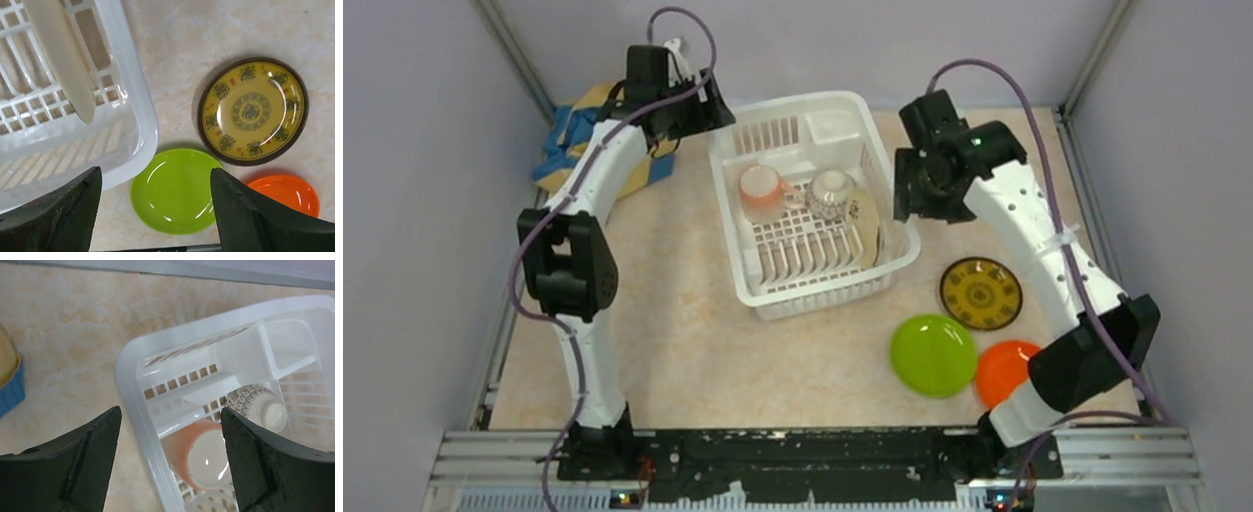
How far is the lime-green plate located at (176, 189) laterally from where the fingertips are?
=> 2.5 cm to the right
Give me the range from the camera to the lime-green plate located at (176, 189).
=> roughly 39.5 cm
